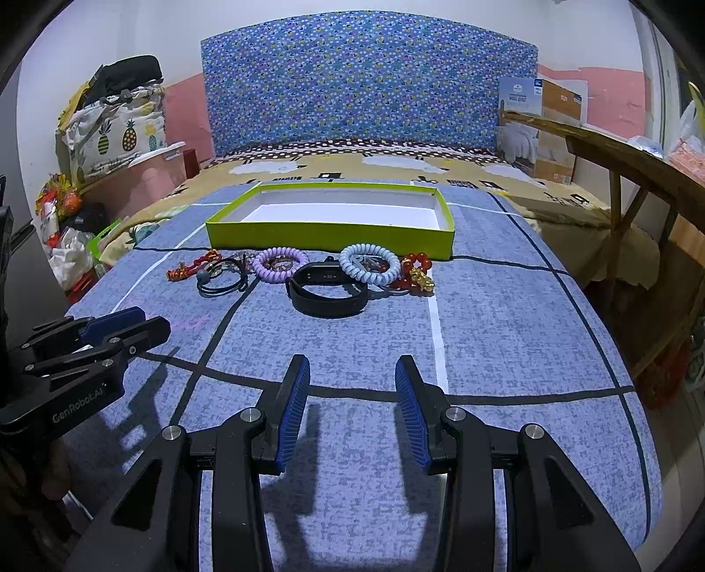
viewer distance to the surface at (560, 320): 188 millimetres.
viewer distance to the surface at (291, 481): 107 millimetres.
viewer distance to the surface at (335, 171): 844 millimetres.
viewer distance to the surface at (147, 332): 136 millimetres.
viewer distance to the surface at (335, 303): 197 millimetres.
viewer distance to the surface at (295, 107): 1203 millimetres.
